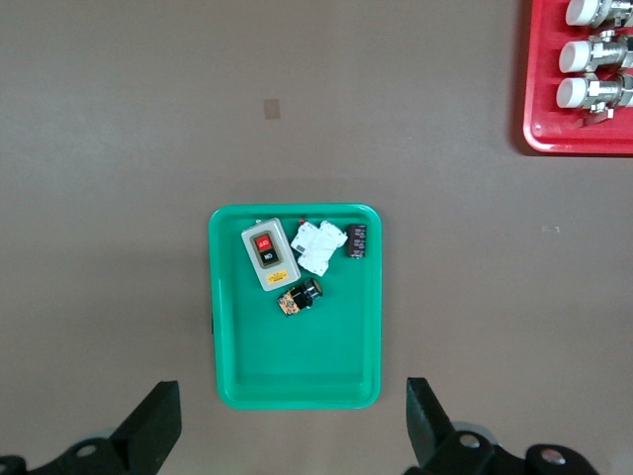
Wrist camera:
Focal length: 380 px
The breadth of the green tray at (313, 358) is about 10 inches.
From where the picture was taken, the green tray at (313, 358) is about 25 inches away.
